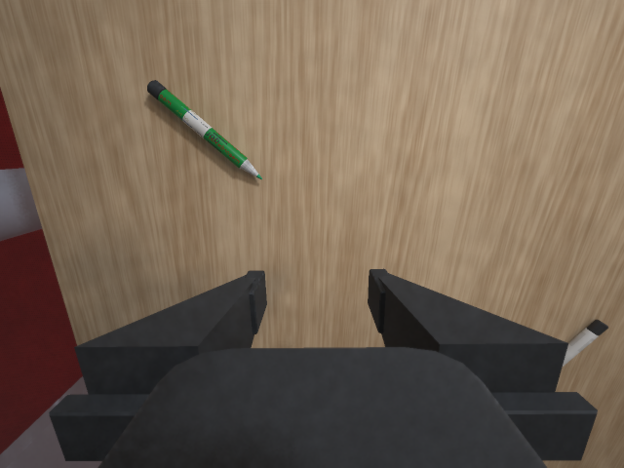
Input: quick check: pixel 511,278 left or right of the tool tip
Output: Right
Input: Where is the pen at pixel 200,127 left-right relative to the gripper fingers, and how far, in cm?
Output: Left: 8.1 centimetres
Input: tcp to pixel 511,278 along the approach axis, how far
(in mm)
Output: About 78 millimetres
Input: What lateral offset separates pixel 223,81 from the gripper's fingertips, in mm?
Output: Left: 64 millimetres
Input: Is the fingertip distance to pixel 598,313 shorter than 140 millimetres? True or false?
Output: False
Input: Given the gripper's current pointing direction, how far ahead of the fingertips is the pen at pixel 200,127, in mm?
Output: About 70 millimetres
